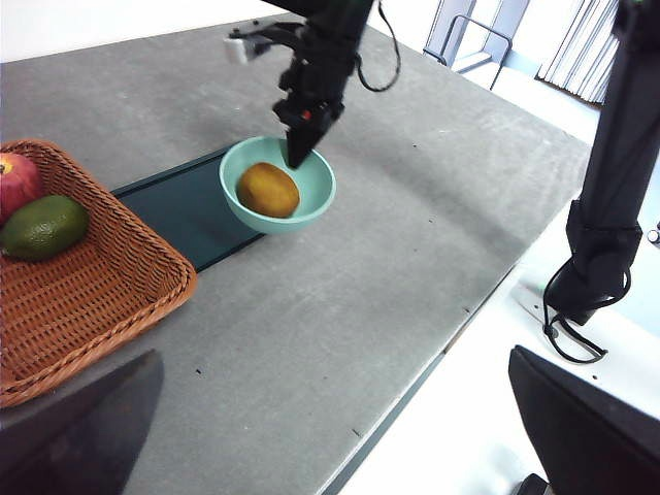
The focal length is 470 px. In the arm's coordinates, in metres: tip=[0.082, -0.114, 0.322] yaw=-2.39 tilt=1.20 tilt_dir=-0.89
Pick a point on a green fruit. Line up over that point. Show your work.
Green fruit: pixel (52, 222)
Where the gripper would land: below the picture
Offset right in the picture: about -0.242 m
Offset up in the picture: about 0.285 m
Picture right, in the arm's axes = (cos(yaw), sin(yaw)) = (cos(-2.39), sin(-2.39)) = (-0.731, -0.683)
Picture up, in the arm's axes = (-sin(yaw), cos(yaw)) = (0.683, -0.731)
Move = offset right * picture right + offset up * picture up = -0.242 * (-0.731, -0.683) + 0.285 * (0.683, -0.731) = (0.372, -0.043) m
New position = tip + move = (0.082, -0.114) + (0.372, -0.043) = (0.454, -0.157) m
Length of the move = sqrt(0.372^2 + (-0.043)^2) = 0.374 m
Lined up before the move (within 0.02 m)? 0.374 >= 0.02, so no
